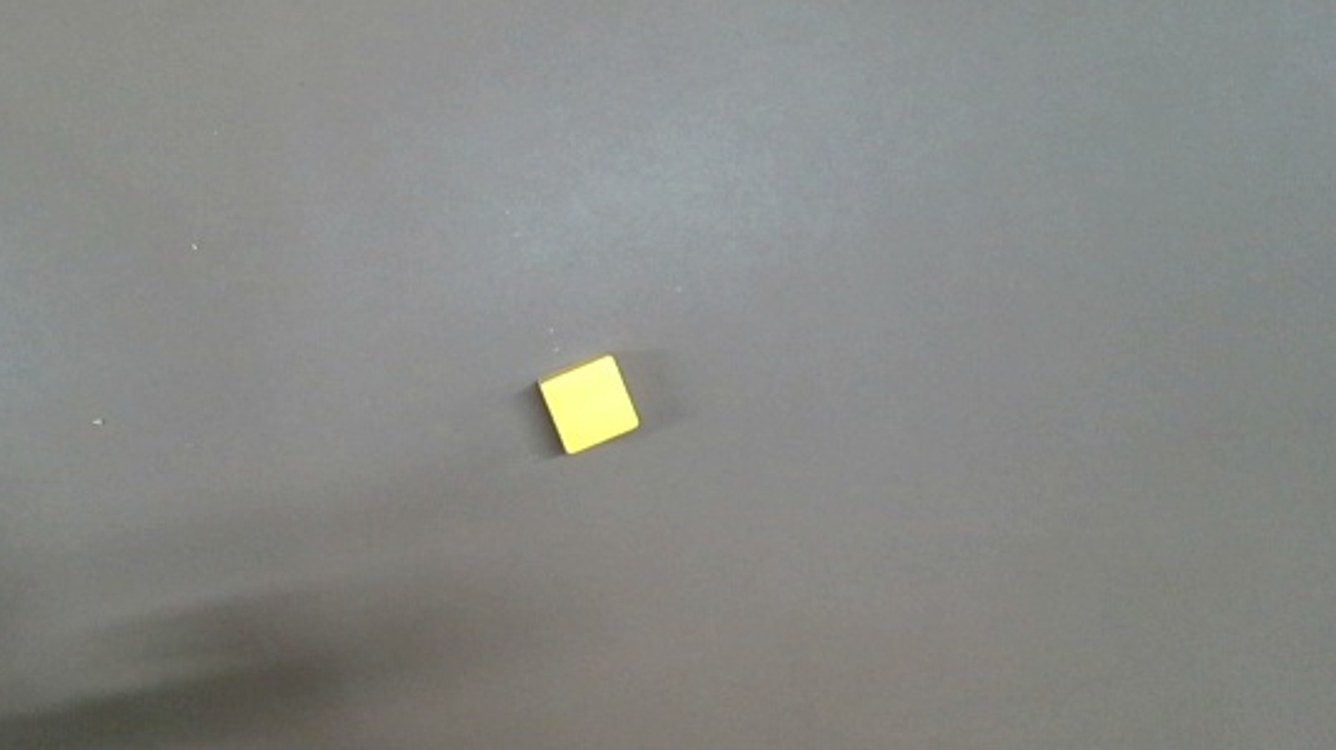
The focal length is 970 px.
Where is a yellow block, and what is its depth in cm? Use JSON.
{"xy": [589, 402], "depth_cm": 65.6}
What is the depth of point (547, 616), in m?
0.686
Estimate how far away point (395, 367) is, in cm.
66.2
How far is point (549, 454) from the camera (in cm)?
67.2
